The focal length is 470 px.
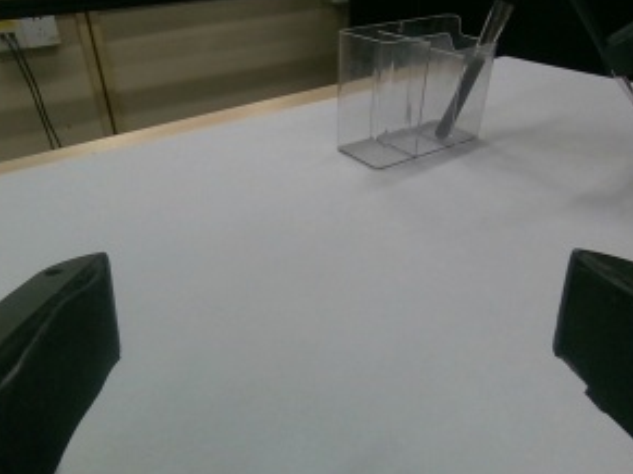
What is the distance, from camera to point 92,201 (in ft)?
1.136

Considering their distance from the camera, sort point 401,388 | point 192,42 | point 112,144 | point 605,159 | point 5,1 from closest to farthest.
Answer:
point 401,388 < point 605,159 < point 112,144 < point 5,1 < point 192,42

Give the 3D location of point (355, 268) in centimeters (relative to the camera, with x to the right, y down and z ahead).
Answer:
(2.3, 1.9, 28.0)

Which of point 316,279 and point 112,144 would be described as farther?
point 112,144

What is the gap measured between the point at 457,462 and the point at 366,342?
68 mm

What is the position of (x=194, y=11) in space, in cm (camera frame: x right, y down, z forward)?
(-38.5, -70.9, 146.6)

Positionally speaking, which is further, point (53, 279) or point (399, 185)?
point (399, 185)

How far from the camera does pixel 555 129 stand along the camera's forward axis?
1.537 ft

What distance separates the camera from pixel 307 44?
5.834 ft

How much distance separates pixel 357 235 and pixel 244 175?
4.88 inches

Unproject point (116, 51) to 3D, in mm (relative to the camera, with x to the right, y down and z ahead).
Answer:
(-597, -554, 1372)

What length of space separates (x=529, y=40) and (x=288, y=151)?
0.859m

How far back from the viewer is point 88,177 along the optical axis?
38.0cm

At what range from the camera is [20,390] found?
2.37 inches

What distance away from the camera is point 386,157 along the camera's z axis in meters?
0.388

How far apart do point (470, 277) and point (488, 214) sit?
0.077 meters

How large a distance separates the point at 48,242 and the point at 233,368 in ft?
0.562

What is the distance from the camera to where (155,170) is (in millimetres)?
389

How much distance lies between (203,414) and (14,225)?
22.2 centimetres

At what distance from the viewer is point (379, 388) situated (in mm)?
209

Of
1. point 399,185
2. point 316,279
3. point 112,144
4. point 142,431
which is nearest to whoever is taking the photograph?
point 142,431

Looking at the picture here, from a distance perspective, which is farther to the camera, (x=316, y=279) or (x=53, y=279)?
(x=316, y=279)

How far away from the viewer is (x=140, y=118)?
4.940ft
